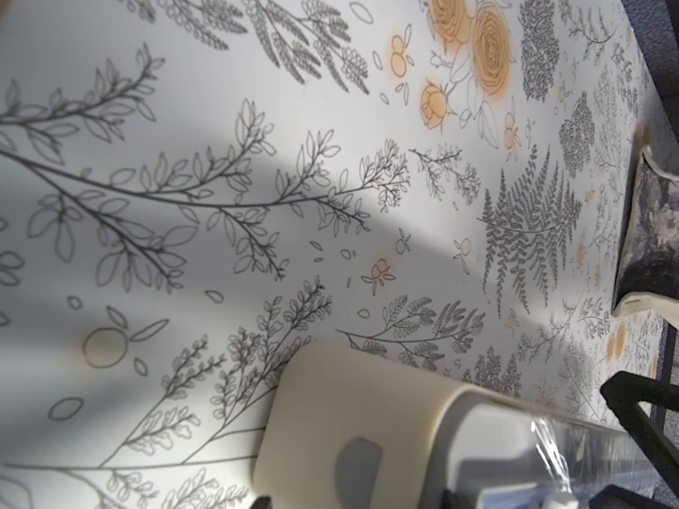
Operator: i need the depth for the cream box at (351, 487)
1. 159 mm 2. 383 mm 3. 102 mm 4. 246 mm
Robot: 3.
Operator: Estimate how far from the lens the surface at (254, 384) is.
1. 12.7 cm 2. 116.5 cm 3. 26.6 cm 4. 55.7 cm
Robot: 1.
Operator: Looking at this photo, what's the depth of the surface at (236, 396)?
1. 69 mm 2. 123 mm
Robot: 2.
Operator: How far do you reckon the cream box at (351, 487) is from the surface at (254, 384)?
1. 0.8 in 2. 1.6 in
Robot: 2.
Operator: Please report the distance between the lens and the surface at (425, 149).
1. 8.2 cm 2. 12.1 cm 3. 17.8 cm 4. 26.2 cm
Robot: 3.
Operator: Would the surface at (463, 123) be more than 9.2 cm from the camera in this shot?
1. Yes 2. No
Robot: 1.
